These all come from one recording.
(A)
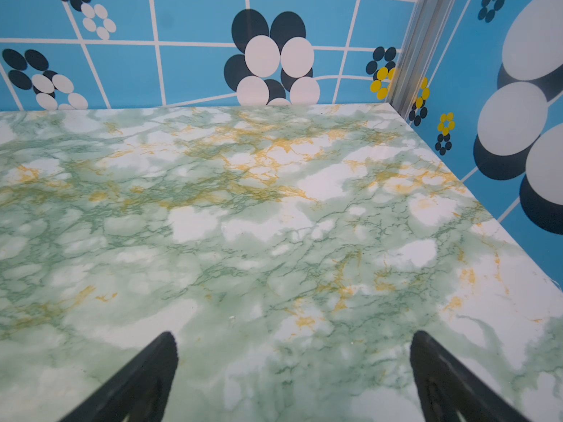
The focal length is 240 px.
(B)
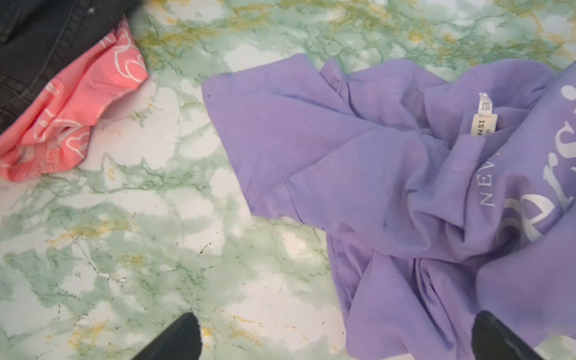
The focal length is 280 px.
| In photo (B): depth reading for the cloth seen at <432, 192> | 18.0 cm |
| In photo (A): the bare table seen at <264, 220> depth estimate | 23.1 cm |
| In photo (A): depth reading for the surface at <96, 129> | 32.0 cm |
